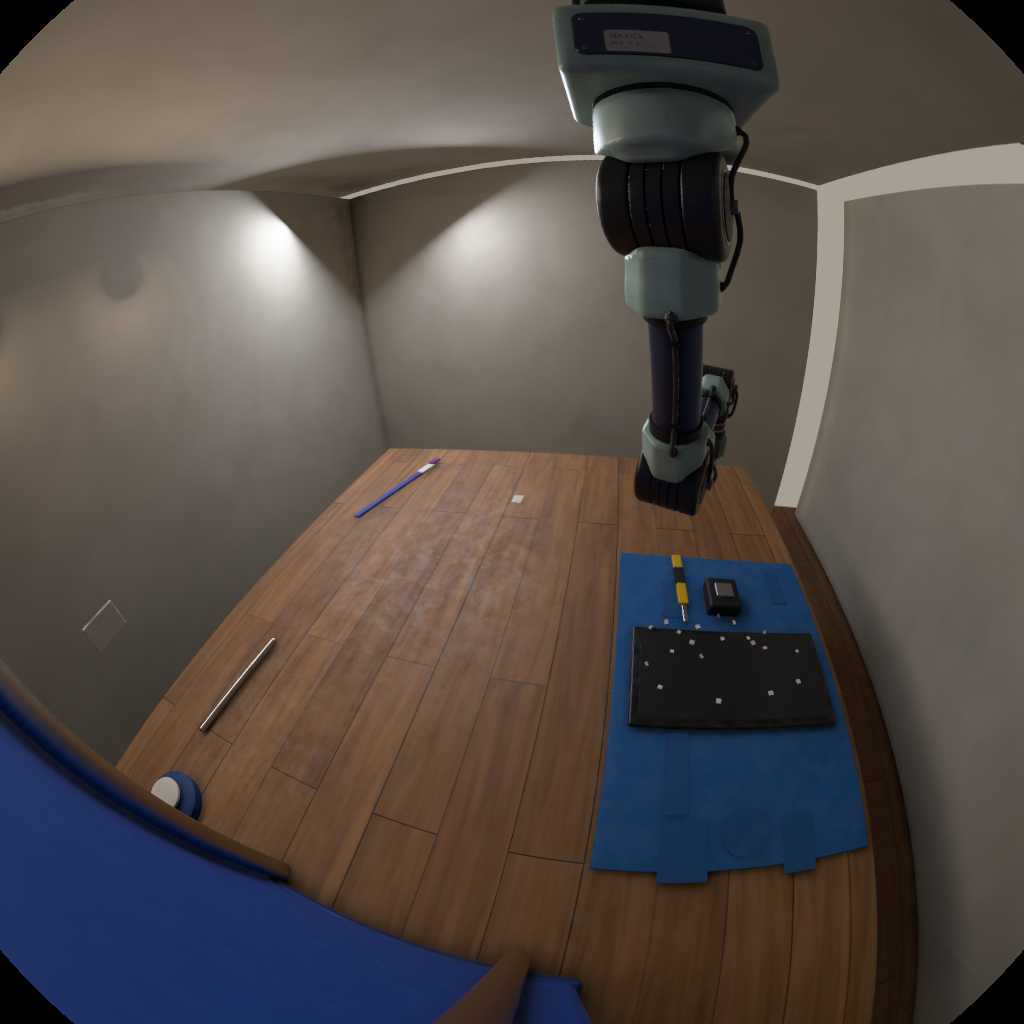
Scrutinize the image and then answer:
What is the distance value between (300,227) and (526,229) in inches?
49.49

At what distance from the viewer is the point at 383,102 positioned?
82.9cm

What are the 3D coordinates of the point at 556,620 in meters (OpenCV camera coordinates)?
(0.110, 0.269, 0.980)

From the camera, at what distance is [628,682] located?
799mm

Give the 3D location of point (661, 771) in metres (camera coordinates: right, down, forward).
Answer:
(0.279, 0.485, 0.617)

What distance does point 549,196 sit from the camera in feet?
5.738

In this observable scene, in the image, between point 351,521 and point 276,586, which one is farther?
point 351,521

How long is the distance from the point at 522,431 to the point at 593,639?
187.6 centimetres

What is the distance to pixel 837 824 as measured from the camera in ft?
1.382

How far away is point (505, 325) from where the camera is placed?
7.335 feet

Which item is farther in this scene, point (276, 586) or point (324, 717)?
point (276, 586)

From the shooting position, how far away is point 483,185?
1.772 metres

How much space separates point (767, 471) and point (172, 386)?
3250 millimetres

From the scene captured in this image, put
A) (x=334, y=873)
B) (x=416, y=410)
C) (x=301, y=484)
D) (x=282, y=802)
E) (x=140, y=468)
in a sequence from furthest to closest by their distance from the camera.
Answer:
(x=416, y=410)
(x=301, y=484)
(x=140, y=468)
(x=282, y=802)
(x=334, y=873)

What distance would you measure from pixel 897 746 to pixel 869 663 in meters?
0.483

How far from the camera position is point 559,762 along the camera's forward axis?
0.667m

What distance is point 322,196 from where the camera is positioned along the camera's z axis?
168.5 centimetres

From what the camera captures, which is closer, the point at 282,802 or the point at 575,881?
the point at 575,881

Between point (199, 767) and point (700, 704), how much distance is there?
1.119 meters

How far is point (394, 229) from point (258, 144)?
1.222 m

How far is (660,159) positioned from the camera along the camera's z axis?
0.757 feet

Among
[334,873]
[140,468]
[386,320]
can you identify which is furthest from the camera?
[386,320]

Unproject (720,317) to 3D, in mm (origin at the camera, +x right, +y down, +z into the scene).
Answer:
(1176, -1097, 1902)
